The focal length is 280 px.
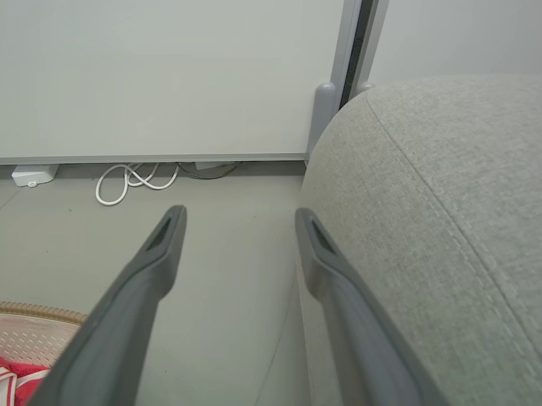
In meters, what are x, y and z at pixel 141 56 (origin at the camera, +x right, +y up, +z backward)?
(-0.239, 0.271, -0.482)

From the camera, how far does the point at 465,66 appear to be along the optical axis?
1.786 ft

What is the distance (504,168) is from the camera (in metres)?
0.151

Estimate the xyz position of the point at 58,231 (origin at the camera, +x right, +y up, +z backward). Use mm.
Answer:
(-450, -61, -537)

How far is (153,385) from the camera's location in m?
0.357

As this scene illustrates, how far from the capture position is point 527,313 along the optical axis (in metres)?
0.104

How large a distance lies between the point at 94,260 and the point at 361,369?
568 mm

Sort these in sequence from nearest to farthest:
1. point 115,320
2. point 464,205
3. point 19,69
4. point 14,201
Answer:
1. point 115,320
2. point 464,205
3. point 19,69
4. point 14,201

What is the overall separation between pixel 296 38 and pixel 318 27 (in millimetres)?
40

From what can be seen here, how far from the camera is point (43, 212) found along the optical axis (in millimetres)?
572

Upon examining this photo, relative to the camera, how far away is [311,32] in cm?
48.6

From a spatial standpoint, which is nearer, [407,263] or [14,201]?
[407,263]

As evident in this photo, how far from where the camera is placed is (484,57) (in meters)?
0.535

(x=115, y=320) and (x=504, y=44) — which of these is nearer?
(x=115, y=320)

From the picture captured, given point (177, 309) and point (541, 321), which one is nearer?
point (541, 321)

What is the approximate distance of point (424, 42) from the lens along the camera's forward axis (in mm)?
512

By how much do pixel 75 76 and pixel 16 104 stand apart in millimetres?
161

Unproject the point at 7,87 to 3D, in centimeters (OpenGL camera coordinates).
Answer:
(-53.3, 23.5, -48.9)

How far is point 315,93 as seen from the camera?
562mm

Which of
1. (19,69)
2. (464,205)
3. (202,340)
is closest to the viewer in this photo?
(464,205)

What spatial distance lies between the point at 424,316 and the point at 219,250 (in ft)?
1.444

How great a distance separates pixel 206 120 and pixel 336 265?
0.559 meters

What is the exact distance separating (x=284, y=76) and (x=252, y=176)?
10.25 inches
